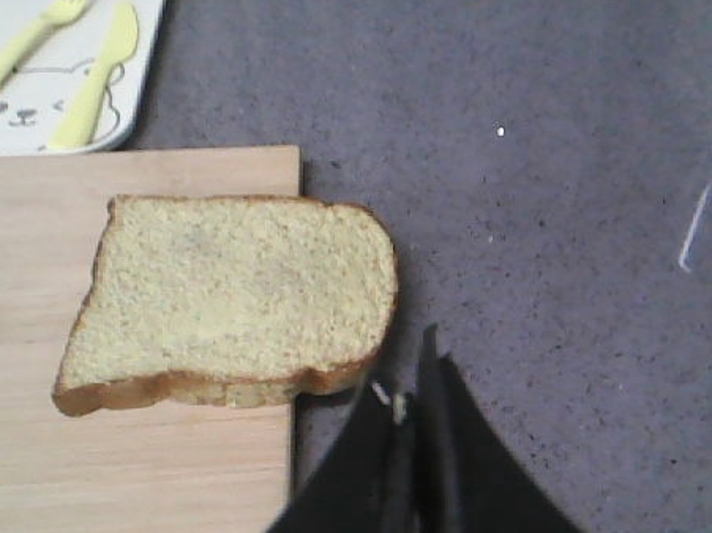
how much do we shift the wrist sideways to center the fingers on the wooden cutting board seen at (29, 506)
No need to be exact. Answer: left 15 cm
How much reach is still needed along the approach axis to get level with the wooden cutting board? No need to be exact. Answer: roughly 15 cm
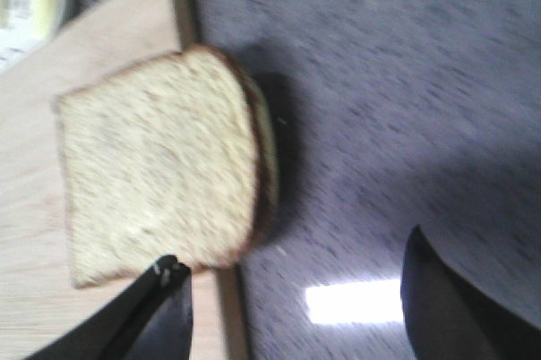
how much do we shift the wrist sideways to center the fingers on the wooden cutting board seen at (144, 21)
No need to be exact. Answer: left 9 cm
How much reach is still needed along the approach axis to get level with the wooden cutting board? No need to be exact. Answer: roughly 18 cm
